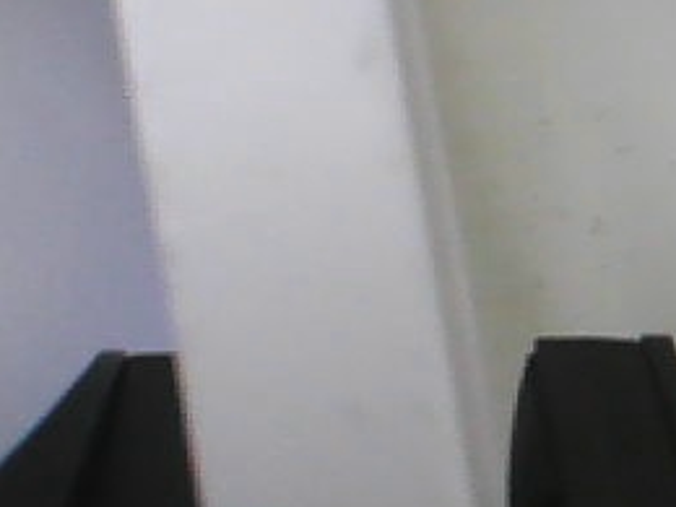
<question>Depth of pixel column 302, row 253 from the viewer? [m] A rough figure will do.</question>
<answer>0.08 metres.</answer>
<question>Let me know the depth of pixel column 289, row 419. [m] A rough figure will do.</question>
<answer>0.08 metres.</answer>
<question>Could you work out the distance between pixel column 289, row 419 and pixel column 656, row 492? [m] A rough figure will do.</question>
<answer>0.03 metres.</answer>
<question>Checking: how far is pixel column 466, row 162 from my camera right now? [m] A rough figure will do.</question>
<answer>0.27 metres.</answer>
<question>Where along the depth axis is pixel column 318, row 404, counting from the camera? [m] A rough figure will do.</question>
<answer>0.08 metres.</answer>
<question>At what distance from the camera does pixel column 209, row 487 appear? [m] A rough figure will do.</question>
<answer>0.08 metres.</answer>
